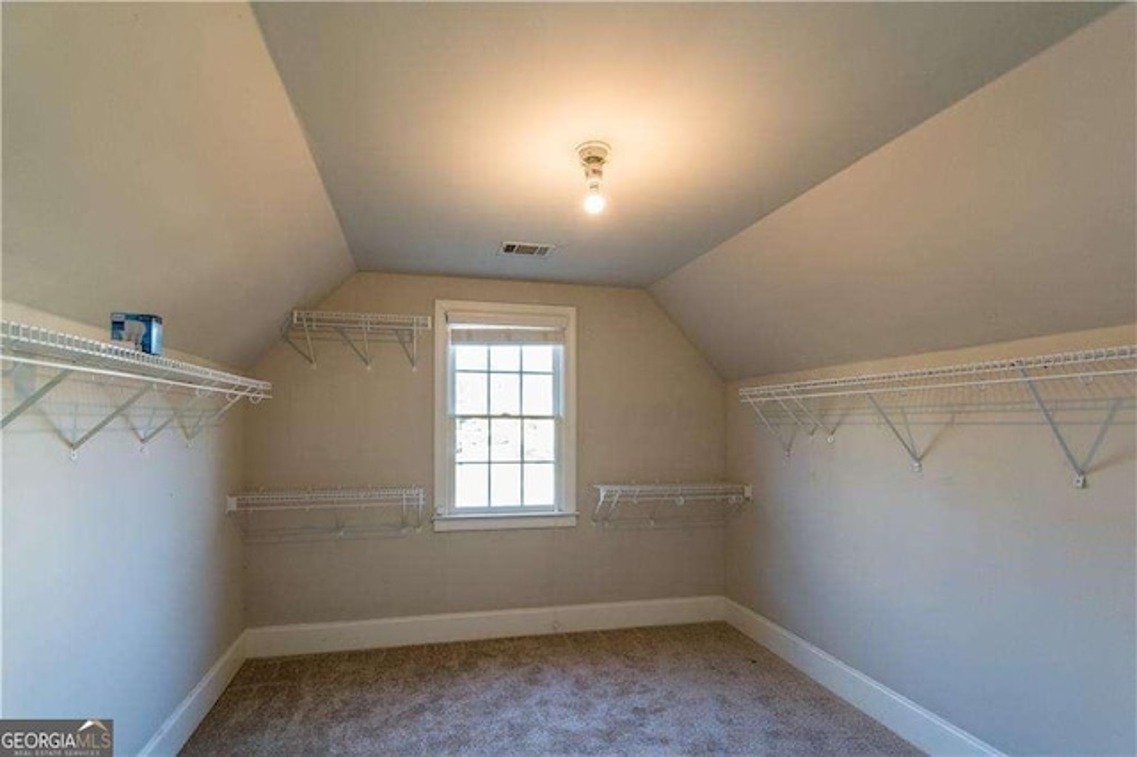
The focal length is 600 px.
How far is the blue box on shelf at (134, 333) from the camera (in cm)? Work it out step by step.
Edges: (109, 334), (163, 334)
Physical span: about 15.3 cm
Span in the image = 163 - 109 = 54 px
Depth = focal length * physical span / span in the image = 600 * 15.3 / 54 = 170.0 cm
